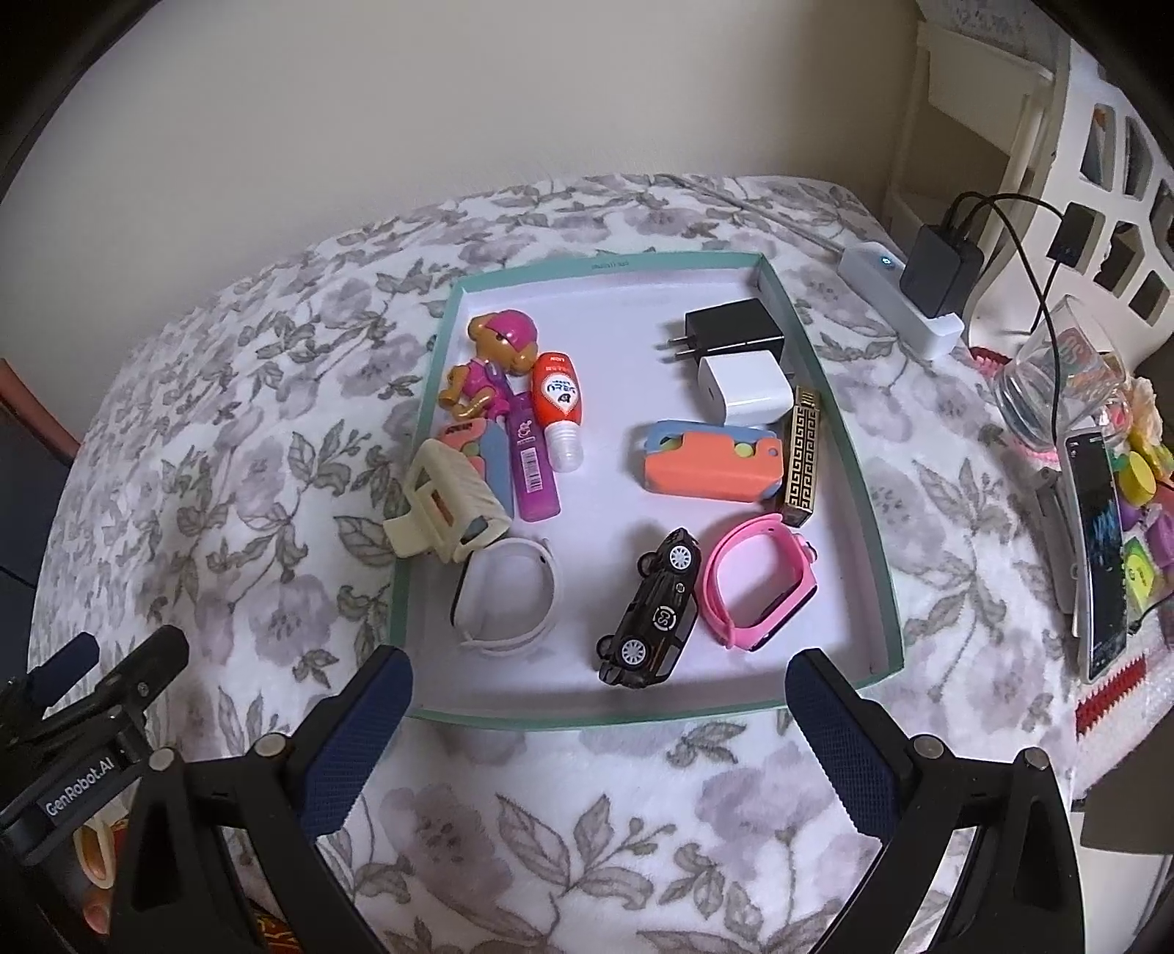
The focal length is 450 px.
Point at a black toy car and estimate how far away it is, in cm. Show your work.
Position in the image: (655, 610)
Edge pixels: (621, 686), (694, 538)
Apparent span = √((694 - 621)² + (686 - 538)²) = 165 px
Physical span ≈ 6.8 cm
Depth = focal length × physical span / apparent span = 450 × 6.8 / 165 = 18.5 cm
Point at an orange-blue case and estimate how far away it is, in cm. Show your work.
Position in the image: (709, 466)
Edge pixels: (643, 455), (783, 467)
Apparent span = √((783 - 643)² + (467 - 455)²) = 141 px
Physical span ≈ 7.0 cm
Depth = focal length × physical span / apparent span = 450 × 7.0 / 141 = 22.3 cm
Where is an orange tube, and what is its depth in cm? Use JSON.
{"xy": [560, 407], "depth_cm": 23.7}
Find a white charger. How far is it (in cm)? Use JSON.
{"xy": [745, 389], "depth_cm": 22.2}
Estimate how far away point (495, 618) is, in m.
0.21
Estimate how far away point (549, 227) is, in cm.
36.1
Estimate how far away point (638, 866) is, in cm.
15.7
